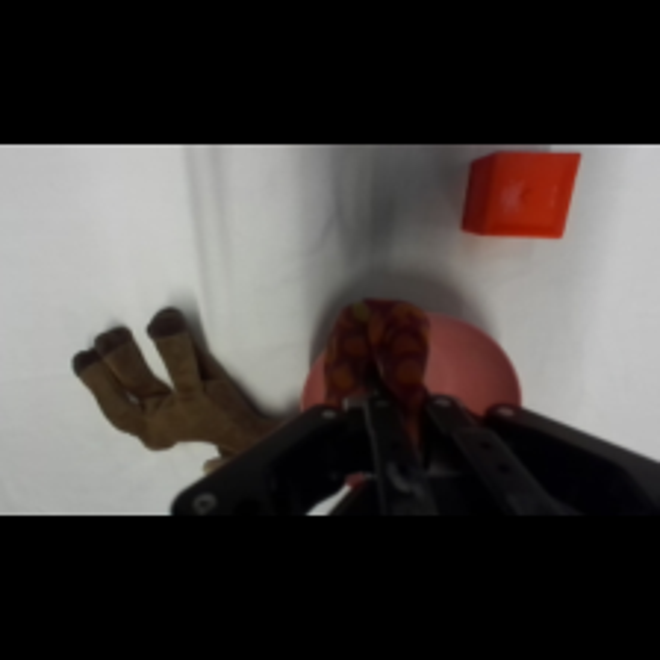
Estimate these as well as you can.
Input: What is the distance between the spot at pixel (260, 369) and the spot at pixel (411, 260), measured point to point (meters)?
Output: About 0.178 metres
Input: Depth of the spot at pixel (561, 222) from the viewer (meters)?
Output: About 0.249 metres
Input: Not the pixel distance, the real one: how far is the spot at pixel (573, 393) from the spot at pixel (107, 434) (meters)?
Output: About 0.484 metres
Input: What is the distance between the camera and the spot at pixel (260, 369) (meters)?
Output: About 0.356 metres
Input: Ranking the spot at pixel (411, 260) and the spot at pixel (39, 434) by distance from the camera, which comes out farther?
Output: The spot at pixel (39, 434)
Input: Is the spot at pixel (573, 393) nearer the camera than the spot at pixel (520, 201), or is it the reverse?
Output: The spot at pixel (520, 201)
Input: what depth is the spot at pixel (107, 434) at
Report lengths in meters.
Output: About 0.392 metres
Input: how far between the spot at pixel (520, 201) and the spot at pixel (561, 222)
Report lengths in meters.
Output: About 0.032 metres
